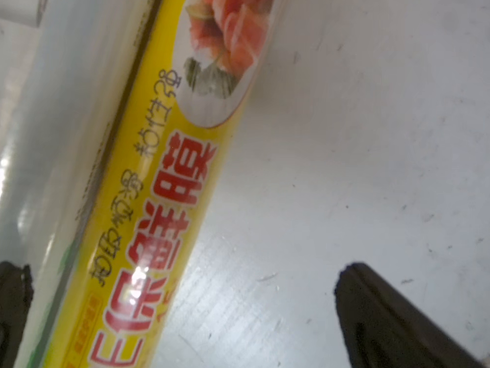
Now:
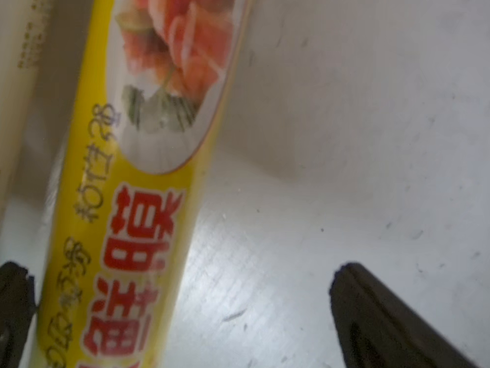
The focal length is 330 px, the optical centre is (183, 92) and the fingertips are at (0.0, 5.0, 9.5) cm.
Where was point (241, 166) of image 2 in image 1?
[276, 145]
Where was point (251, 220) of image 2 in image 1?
[286, 193]
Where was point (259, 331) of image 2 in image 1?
[288, 293]
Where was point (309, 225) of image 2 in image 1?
[335, 202]
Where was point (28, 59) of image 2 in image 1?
[138, 40]
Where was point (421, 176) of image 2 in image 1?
[432, 166]
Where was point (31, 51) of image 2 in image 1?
[140, 34]
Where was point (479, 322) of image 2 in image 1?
[481, 303]
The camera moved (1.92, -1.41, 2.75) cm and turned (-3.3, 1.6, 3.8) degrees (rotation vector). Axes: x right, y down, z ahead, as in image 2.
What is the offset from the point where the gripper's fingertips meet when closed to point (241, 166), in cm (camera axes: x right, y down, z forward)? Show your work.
In image 1: (276, 145)
Lens distortion: small
Corrected for the turn = (276, 145) rotated by (3.3, -1.6, -3.8) degrees = (268, 119)
Shift in y = 119 - 166 = -47 px
Pixels from centre = 119 - 92 = 27 px
Depth = (focal length * move down - pixels from centre * move ahead) / shift = (330 * (-1.41) - 27 * 2.75) / (-47) = (-465.3 - 74.25) / (-47) = -539.55 / (-47) = 11.5 cm
Right of the camera: about 2.0 cm
Down from the camera: about 2.4 cm
Offset = (right, down, depth) - fingertips = (2.0, 2.4, 11.5) - (0.0, 5.0, 9.5) = (2.0, -2.6, 2.0) cm
Is that point where the fingertips would close? no
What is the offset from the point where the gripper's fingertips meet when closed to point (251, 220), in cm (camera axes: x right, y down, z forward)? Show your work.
In image 1: (286, 193)
Lens distortion: small
Corrected for the turn = (286, 193) rotated by (3.3, -1.6, -3.8) degrees = (280, 165)
Shift in y = 165 - 220 = -55 px
Pixels from centre = 165 - 92 = 73 px
Depth = (focal length * move down - pixels from centre * move ahead) / shift = (330 * (-1.41) - 73 * 2.75) / (-55) = (-465.3 - 200.75) / (-55) = -666.05 / (-55) = 12.1 cm
Right of the camera: about 2.5 cm
Down from the camera: about 4.4 cm
Offset = (right, down, depth) - fingertips = (2.5, 4.4, 12.1) - (0.0, 5.0, 9.5) = (2.5, -0.6, 2.6) cm
Is that point where the fingertips would close? no
